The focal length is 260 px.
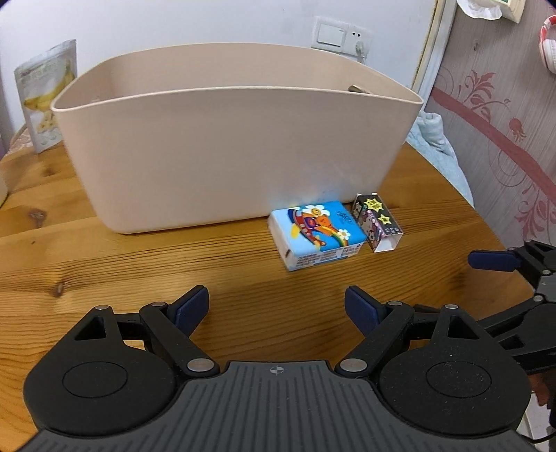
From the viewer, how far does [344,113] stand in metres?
0.150

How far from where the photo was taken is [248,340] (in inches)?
5.97

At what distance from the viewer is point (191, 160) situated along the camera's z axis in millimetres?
147

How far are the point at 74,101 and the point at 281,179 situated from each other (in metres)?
0.181

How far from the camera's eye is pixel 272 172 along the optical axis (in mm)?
176

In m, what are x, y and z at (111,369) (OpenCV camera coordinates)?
(-0.044, 0.038, 0.051)

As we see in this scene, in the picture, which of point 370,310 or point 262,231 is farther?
point 262,231

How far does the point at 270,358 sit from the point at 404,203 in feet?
0.732

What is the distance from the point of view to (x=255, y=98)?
0.125m

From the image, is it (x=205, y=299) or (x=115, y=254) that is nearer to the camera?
(x=205, y=299)

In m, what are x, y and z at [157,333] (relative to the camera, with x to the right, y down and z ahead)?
(-0.040, 0.035, 0.074)

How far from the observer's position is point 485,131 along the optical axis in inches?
20.14

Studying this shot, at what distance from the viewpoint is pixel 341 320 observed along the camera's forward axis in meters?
0.169

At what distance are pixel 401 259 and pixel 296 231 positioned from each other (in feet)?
0.344

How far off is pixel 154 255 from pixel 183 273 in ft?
0.097

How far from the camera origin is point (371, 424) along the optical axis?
39 mm

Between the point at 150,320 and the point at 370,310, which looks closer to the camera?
the point at 150,320
